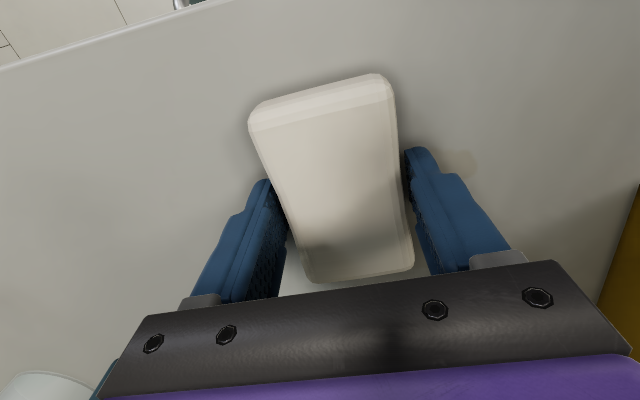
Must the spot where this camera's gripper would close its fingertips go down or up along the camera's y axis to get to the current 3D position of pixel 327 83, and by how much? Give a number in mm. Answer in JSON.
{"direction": "up", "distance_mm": 45}

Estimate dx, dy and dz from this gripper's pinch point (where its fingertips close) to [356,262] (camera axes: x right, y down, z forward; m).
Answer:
(0.007, 0.038, 0.001)

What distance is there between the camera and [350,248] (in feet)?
0.490

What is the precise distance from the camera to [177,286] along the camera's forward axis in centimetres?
20.9

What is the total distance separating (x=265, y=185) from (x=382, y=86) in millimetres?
69

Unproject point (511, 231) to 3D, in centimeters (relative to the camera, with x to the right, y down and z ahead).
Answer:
(10.8, 1.8, 17.0)

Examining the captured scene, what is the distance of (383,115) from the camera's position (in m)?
0.114

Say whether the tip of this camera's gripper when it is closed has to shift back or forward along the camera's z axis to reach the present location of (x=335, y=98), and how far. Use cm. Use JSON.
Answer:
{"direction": "back", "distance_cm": 4.0}

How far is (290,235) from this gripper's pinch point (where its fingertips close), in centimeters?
4.8

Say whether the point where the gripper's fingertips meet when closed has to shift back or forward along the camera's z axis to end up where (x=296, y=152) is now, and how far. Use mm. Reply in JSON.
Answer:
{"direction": "back", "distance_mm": 30}

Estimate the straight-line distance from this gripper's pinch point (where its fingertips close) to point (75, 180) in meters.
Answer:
0.146

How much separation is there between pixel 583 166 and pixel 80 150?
25.2 centimetres

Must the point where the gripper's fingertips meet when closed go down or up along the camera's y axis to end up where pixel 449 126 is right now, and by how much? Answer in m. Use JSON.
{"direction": "up", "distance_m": 0.028}

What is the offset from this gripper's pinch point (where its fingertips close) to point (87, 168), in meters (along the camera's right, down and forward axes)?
(-0.135, -0.011, 0.008)

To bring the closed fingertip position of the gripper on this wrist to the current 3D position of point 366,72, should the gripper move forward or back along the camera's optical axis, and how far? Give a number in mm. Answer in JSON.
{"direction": "back", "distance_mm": 24}

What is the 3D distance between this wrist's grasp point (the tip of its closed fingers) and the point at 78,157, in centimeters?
13.8

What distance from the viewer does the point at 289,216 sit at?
142 mm

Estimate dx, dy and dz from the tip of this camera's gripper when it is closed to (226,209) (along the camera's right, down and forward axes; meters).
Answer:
(-0.064, 0.012, 0.018)

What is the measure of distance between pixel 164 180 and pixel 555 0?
0.189m

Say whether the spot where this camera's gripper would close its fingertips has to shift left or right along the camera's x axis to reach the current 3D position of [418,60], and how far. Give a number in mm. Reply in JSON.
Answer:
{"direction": "right", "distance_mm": 30}
